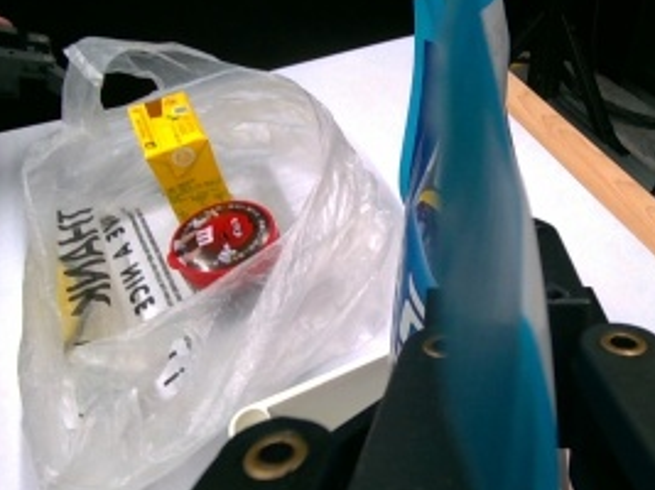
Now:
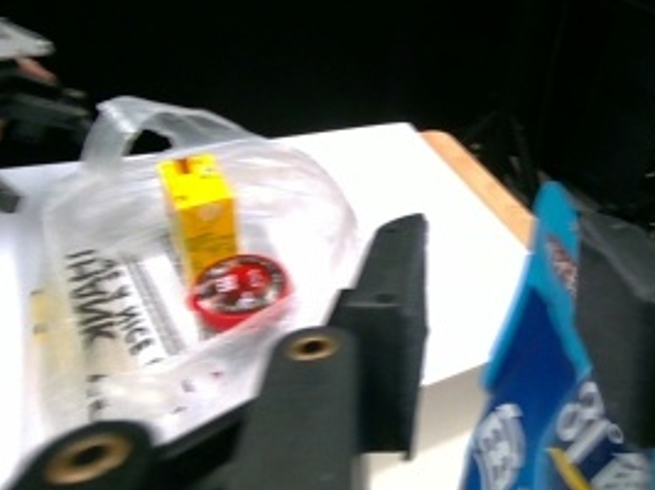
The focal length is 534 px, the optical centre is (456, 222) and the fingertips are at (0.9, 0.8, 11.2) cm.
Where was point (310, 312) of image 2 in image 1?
[290, 261]
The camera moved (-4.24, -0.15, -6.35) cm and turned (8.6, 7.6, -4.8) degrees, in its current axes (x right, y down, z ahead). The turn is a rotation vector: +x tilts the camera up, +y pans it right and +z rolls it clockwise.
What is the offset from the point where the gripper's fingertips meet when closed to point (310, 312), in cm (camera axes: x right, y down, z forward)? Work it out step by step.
Same point in image 1: (290, 261)
Lens distortion: small
Without the rotation = (290, 261) rotated by (-8.6, -7.6, 4.8) degrees = (197, 329)
Shift in x = 197 − 310 = -113 px
Pixels from centre = 197 − 456 = -259 px
Depth = (focal length × move right − pixels from centre × move ahead) ÷ shift = (534 × (-4.24) − (-259) × (-6.35)) ÷ (-113) = (-2264.16 − 1644.65) ÷ (-113) = -3908.81 ÷ (-113) = 34.6 cm
Right of the camera = (x − centre x) × depth ÷ focal length = (310 − 456) × 34.6 ÷ 534 = -9.5 cm
Down from the camera = (y − centre y) × depth ÷ focal length = (312 − 222) × 34.6 ÷ 534 = 5.8 cm
From the fingertips = (right, down, depth) − fingertips = (-9.5, 5.8, 34.6) − (0.9, 0.8, 11.2) = (-10.4, 5.0, 23.4) cm
Would the fingertips close on that exact spot? no
